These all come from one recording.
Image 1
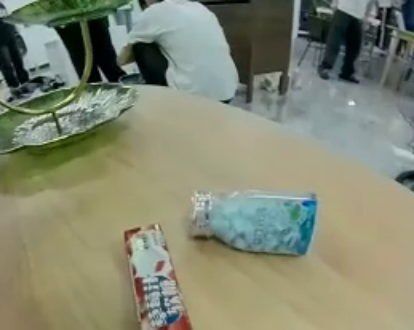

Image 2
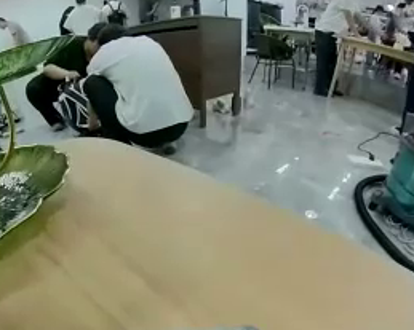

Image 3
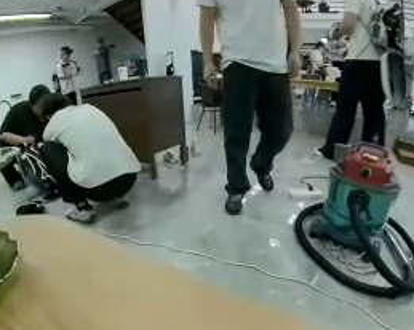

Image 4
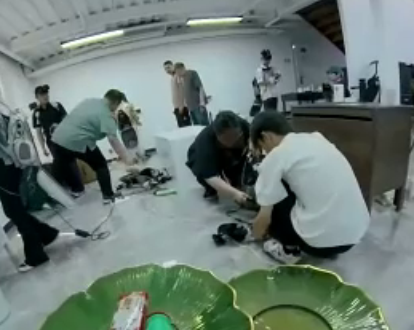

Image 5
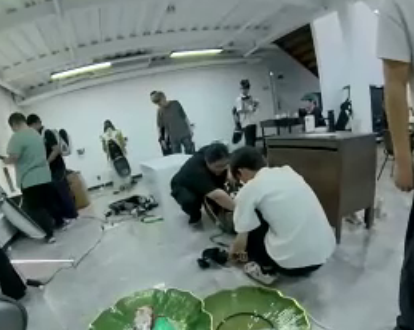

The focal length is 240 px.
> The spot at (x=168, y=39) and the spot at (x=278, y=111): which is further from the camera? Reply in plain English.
Of the spot at (x=168, y=39) and the spot at (x=278, y=111), the one sitting further away is the spot at (x=278, y=111).
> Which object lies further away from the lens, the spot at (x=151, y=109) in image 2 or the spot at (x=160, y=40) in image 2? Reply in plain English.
Of the spot at (x=151, y=109) in image 2 and the spot at (x=160, y=40) in image 2, the camera is farther from the spot at (x=160, y=40) in image 2.
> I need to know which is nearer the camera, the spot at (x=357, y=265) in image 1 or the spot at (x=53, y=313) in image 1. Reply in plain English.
Looking at the spot at (x=357, y=265) in image 1 and the spot at (x=53, y=313) in image 1, the camera sits closer to the spot at (x=53, y=313) in image 1.
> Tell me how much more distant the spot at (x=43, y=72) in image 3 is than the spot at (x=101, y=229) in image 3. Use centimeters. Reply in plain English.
Depth-wise, the spot at (x=43, y=72) in image 3 exceeds the spot at (x=101, y=229) in image 3 by 359.2 cm.
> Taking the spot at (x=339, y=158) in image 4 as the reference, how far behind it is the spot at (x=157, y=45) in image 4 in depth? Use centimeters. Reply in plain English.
Along the optical axis, the spot at (x=157, y=45) in image 4 is offset behind the spot at (x=339, y=158) in image 4 by 415.0 cm.
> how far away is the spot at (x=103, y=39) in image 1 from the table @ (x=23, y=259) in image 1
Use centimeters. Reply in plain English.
The table @ (x=23, y=259) in image 1 and the spot at (x=103, y=39) in image 1 are 214.5 cm apart.
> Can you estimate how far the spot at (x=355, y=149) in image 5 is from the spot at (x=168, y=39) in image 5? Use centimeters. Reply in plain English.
Straight-line distance, the spot at (x=168, y=39) in image 5 to the spot at (x=355, y=149) in image 5: 426.1 cm.
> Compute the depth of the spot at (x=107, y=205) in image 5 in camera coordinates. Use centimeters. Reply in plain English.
From the lens, the spot at (x=107, y=205) in image 5 is about 384.9 cm away.
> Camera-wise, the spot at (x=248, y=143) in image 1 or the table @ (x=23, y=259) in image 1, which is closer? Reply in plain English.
Of the spot at (x=248, y=143) in image 1 and the table @ (x=23, y=259) in image 1, nearest the camera position is the table @ (x=23, y=259) in image 1.
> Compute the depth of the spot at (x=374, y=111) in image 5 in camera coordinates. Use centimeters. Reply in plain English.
The range from the camera to the spot at (x=374, y=111) in image 5 is 389.4 cm.
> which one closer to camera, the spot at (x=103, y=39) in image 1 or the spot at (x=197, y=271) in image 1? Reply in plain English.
Of the spot at (x=103, y=39) in image 1 and the spot at (x=197, y=271) in image 1, nearest the camera position is the spot at (x=197, y=271) in image 1.
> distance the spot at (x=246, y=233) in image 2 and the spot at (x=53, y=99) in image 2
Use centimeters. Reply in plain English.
The distance from the spot at (x=246, y=233) in image 2 to the spot at (x=53, y=99) in image 2 is 217.6 cm.
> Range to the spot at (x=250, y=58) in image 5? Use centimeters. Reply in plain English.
The depth at the spot at (x=250, y=58) in image 5 is 618.0 cm.
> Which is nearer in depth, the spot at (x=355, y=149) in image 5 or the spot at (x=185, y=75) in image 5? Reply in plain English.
Of the spot at (x=355, y=149) in image 5 and the spot at (x=185, y=75) in image 5, the shallower in depth is the spot at (x=355, y=149) in image 5.
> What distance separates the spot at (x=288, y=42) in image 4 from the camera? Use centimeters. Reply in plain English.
The spot at (x=288, y=42) in image 4 sits 598.4 cm from the camera.
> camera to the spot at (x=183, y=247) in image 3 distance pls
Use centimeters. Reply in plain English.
The distance between the lens and the spot at (x=183, y=247) in image 3 is 106.0 cm.
